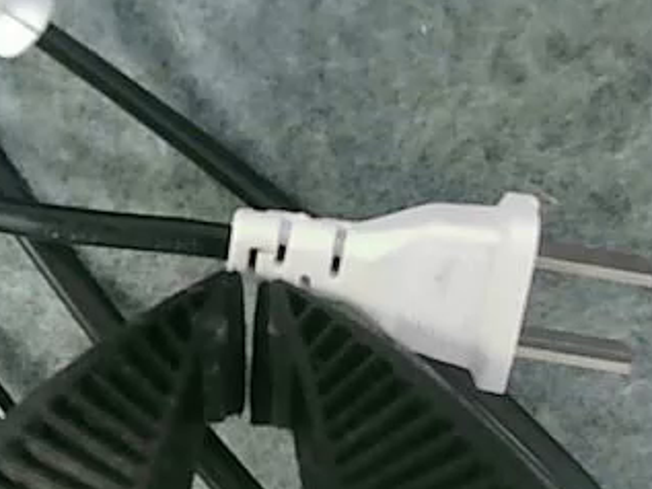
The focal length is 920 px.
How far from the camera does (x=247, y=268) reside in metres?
0.12

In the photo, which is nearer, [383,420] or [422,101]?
[383,420]

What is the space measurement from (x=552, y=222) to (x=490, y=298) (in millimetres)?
21

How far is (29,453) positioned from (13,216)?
3.7 cm

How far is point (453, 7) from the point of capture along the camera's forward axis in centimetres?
12.0

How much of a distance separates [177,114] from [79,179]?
0.055ft

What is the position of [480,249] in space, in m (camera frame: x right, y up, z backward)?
(0.019, -0.001, -0.114)

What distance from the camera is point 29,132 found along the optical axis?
12.4cm

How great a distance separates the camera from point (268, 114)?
0.12 meters

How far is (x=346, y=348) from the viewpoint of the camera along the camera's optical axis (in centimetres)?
10.8

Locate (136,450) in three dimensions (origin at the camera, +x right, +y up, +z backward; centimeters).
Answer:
(-1.9, -2.0, -9.4)

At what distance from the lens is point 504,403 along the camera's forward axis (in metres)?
0.14

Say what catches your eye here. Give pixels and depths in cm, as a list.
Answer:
- two-prong plug [439, 274]: 11.6 cm

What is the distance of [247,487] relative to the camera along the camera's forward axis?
0.14m

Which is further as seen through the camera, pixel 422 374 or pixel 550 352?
pixel 550 352

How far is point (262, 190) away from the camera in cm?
12.6

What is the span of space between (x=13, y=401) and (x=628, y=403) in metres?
0.09

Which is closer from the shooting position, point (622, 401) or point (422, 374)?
point (422, 374)
